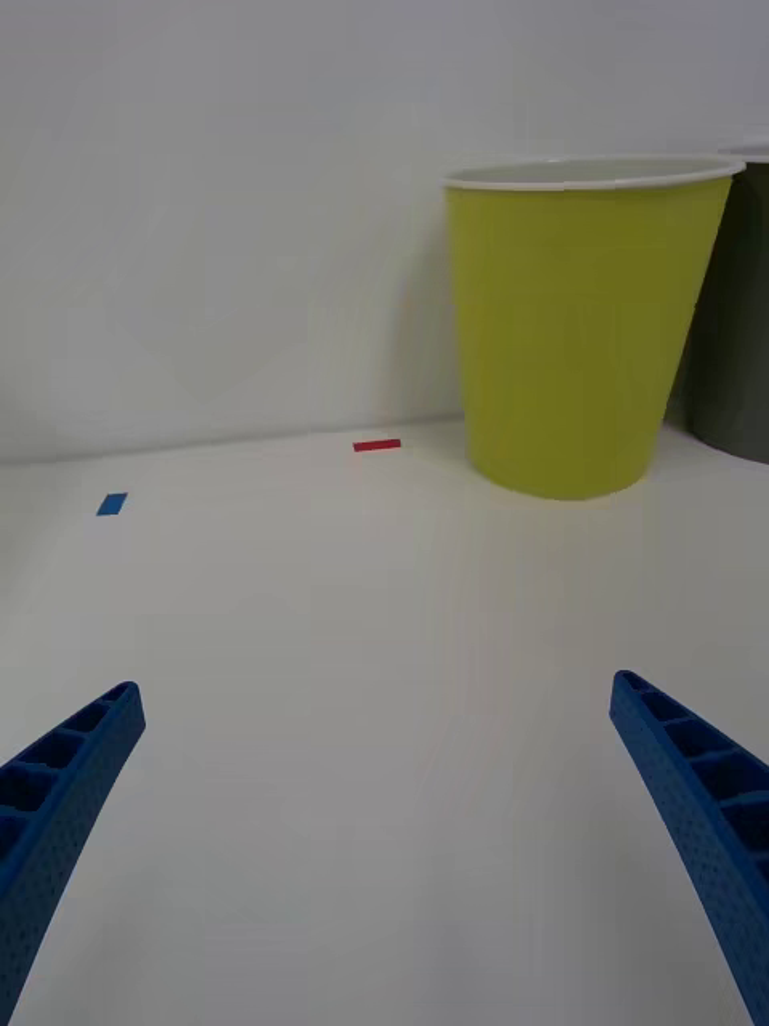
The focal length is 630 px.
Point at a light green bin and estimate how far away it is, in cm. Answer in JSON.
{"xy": [579, 323], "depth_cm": 42.0}
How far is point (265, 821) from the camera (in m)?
0.272
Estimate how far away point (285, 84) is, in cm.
48.8
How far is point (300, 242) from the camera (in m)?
0.549
